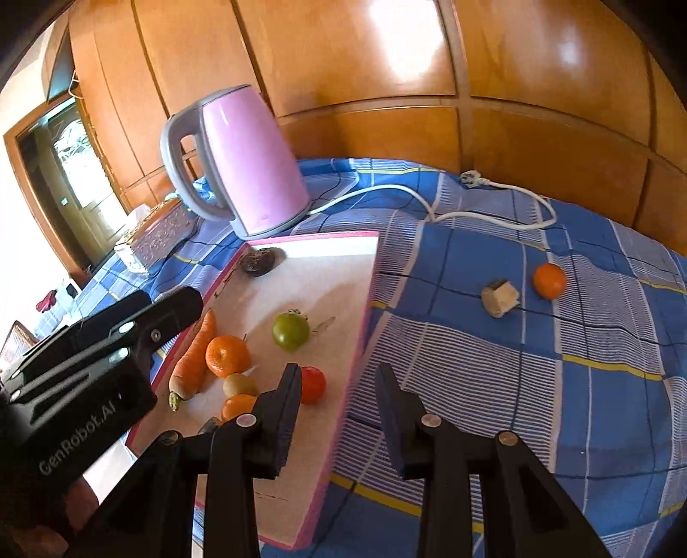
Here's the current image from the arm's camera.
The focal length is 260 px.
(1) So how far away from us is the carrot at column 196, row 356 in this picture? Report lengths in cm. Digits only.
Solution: 23.0
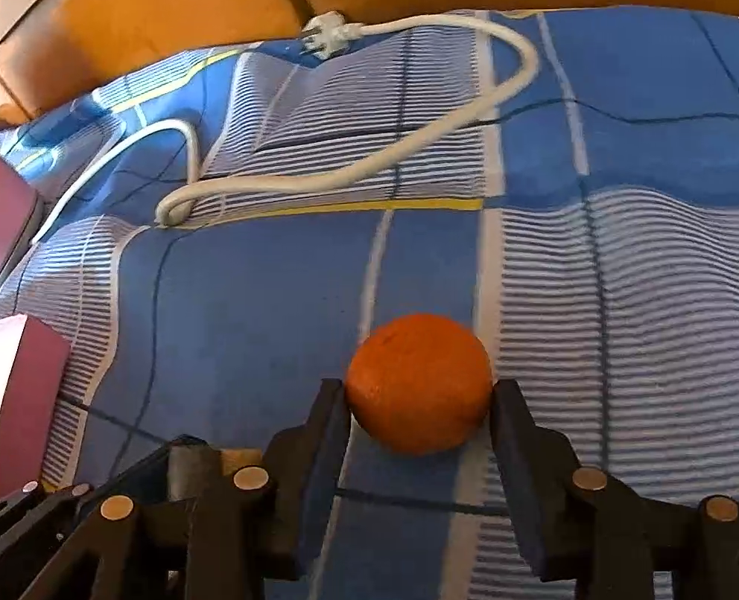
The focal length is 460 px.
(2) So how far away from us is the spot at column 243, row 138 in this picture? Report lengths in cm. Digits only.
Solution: 25.5
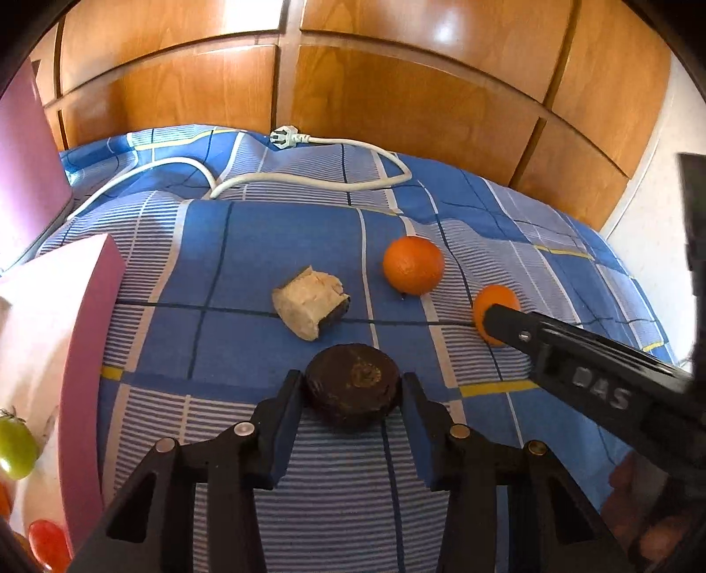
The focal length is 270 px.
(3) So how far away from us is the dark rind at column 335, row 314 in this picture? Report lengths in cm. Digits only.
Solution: 13.4
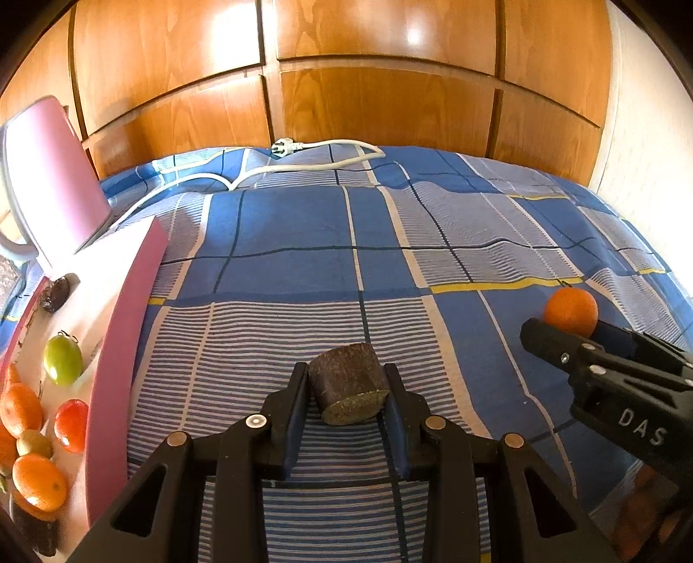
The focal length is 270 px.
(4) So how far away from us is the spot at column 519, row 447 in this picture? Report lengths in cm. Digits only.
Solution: 5.7
